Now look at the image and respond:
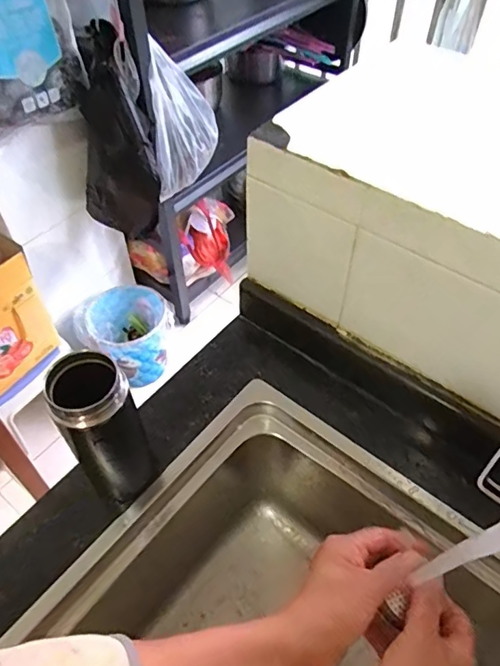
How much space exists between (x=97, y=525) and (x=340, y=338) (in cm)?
33.6

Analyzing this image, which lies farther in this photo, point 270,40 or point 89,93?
point 270,40

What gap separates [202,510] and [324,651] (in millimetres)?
284

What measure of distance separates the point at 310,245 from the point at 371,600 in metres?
0.37

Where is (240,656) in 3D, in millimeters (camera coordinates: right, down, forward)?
(-6, 204, 319)

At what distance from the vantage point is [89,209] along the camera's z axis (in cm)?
124.6

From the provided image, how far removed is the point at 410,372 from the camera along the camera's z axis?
56.5 cm

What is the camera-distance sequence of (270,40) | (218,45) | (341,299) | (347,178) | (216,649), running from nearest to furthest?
(216,649)
(347,178)
(341,299)
(218,45)
(270,40)

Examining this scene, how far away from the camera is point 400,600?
1.205ft

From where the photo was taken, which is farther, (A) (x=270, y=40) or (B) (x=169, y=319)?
(A) (x=270, y=40)

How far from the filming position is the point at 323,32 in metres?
1.72

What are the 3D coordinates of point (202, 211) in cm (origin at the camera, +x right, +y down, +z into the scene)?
(-13.7, -34.9, 145.8)

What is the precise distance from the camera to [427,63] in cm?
169.3

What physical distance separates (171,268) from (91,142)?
420 mm

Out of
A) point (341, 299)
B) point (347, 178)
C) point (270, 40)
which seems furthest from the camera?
point (270, 40)

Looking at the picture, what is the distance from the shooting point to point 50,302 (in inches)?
55.18

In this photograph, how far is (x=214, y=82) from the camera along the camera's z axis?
1.55 m

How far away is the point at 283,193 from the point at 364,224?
0.10 meters

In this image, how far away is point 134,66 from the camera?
3.486 feet

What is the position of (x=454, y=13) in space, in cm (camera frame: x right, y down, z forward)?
(63.2, -98.9, 156.6)

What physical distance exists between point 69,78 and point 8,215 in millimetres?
329

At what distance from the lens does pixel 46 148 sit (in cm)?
113.9

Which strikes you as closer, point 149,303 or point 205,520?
point 205,520
